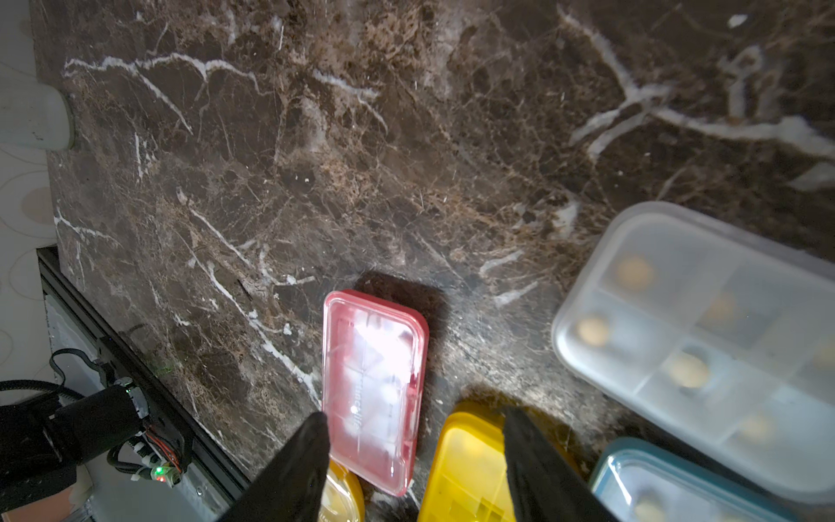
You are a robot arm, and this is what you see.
Prompt: Is the yellow pillbox at column 470, row 471 further left than the gripper is?
A. No B. Yes
Response: A. No

Prompt: is the red pillbox at column 375, row 385 more right than the gripper fingers
A. No B. Yes
Response: A. No

Prompt: How far should the fingers shift up or down, in the wrist frame, to be in line with the yellow pillbox at column 470, row 471?
A. down: 7.2 centimeters B. up: 7.2 centimeters
Response: A. down: 7.2 centimeters

Prompt: Forward distance along the tool axis, fingertips to the red pillbox at column 375, row 385?
A. 1.9 centimeters B. 5.6 centimeters C. 3.3 centimeters
Response: B. 5.6 centimeters

